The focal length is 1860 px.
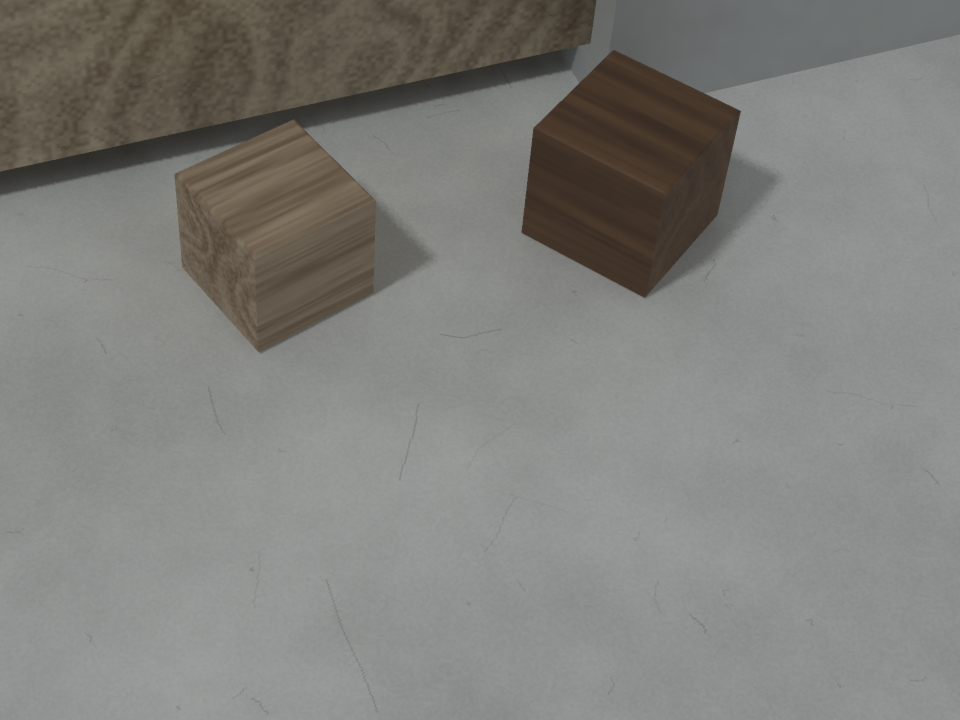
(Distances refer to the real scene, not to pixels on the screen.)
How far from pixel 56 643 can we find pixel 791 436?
0.503ft

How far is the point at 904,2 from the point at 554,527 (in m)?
0.176

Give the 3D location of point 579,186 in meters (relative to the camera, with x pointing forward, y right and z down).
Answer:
(0.398, 0.021, -0.037)

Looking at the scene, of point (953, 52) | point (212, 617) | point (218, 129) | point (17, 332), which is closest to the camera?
point (212, 617)

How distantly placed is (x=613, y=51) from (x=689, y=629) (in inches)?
5.25

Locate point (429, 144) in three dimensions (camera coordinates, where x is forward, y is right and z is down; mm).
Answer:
(436, -12, -51)

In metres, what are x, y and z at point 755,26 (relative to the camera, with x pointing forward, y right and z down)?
(0.444, 0.066, -0.079)

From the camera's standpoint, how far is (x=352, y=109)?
442 millimetres

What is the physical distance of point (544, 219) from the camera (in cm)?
41.1

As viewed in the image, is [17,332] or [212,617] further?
[17,332]

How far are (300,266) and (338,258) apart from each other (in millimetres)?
10

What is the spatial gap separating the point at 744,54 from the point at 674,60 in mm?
20

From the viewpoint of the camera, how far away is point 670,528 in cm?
36.9

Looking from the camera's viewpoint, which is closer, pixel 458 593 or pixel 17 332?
pixel 458 593

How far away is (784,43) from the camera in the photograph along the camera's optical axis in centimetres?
45.2

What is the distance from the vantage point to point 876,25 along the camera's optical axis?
46.0 cm

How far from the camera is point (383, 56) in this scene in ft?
1.400

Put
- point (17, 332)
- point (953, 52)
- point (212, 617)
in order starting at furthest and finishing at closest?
1. point (953, 52)
2. point (17, 332)
3. point (212, 617)

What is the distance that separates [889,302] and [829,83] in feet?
0.239

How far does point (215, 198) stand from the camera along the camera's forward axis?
0.378 metres

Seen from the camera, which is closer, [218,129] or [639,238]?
[639,238]

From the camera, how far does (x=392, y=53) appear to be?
1.402ft

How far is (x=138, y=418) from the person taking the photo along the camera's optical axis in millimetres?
378
